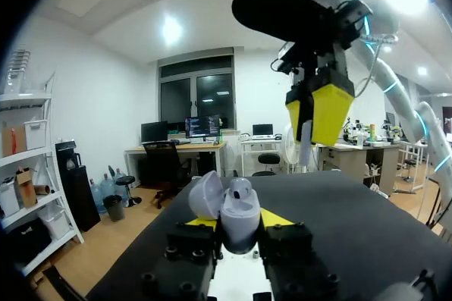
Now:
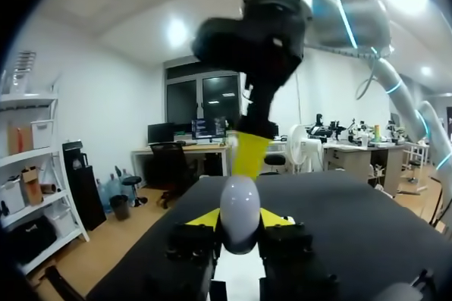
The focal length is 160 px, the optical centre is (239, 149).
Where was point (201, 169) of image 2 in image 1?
[194, 168]
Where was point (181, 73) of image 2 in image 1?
[175, 71]
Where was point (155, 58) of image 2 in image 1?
[149, 56]
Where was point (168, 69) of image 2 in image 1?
[162, 67]
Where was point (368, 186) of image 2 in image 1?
[364, 186]
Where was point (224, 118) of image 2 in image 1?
[217, 117]
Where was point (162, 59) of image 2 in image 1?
[156, 57]
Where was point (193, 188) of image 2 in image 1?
[188, 187]
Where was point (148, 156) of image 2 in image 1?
[141, 155]
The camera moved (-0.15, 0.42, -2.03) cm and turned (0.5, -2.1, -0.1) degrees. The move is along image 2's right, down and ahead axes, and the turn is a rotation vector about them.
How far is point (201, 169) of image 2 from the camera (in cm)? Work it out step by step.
In image 1: (194, 168)
Lens distortion: small
Without the rotation = (194, 168) rotated by (-0.5, 2.1, 0.1) degrees = (200, 169)
Shift in x = 200 - 201 = -1 px, too small to triangulate
Depth by eye ≈ 237.9 cm
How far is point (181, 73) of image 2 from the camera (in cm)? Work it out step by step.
In image 1: (175, 71)
Lens distortion: too large to triangulate
Depth by eye ≈ 298.1 cm
